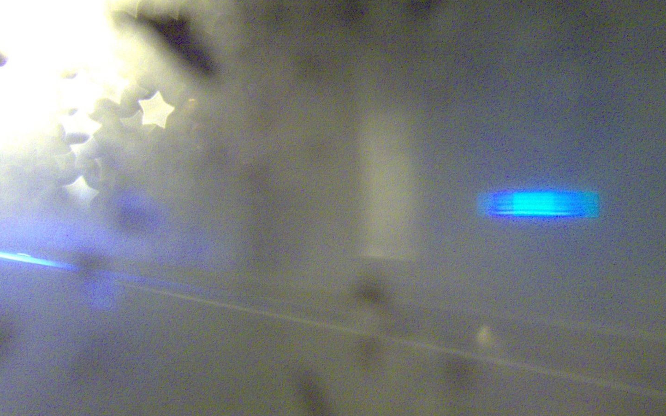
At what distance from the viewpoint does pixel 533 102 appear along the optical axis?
5.77m

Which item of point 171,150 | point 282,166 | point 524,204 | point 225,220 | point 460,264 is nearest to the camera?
point 524,204

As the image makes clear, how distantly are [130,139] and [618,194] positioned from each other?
33.5 ft

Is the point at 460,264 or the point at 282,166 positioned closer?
the point at 460,264

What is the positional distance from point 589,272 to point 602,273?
0.12m

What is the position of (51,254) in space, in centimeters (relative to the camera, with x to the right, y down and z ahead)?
(-876, 142, 1365)

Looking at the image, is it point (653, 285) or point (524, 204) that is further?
point (524, 204)

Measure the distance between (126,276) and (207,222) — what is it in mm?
3033

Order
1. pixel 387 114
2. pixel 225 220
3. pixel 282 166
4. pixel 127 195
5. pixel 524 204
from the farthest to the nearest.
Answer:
pixel 127 195, pixel 225 220, pixel 282 166, pixel 387 114, pixel 524 204

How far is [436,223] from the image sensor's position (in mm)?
6553

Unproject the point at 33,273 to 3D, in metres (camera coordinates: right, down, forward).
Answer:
(-7.21, 1.53, 10.55)

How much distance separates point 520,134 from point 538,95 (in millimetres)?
485

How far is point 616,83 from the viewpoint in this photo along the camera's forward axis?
5317 mm

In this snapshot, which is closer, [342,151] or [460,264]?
[460,264]

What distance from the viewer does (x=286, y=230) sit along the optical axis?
28.5 feet

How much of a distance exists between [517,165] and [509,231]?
809 millimetres

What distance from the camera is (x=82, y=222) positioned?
1297 centimetres

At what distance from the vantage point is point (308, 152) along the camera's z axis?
7.90m

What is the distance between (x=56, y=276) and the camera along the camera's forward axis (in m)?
10.1

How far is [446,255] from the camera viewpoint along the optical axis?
6.44 meters

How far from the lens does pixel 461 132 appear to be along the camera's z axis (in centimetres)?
632

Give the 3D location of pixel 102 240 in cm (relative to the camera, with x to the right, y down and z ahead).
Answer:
(-625, 87, 1199)

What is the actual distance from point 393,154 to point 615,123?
9.00 ft
